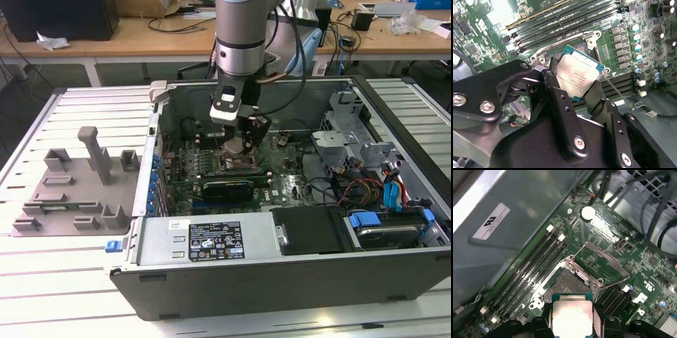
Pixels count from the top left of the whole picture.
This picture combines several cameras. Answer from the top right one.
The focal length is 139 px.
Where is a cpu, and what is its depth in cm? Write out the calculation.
Pixel: (578, 77)
Edge pixels: (557, 63), (592, 84)
Size in the image = √((592 - 557)² + (84 - 63)²) = 41 px
Physical size ≈ 4.3 cm
Distance from the camera = focal length · physical size / size in the image = 139 · 4.3 / 41 = 14.6 cm
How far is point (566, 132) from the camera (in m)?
0.064
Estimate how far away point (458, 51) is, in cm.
19.5
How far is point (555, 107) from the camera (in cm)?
7.9
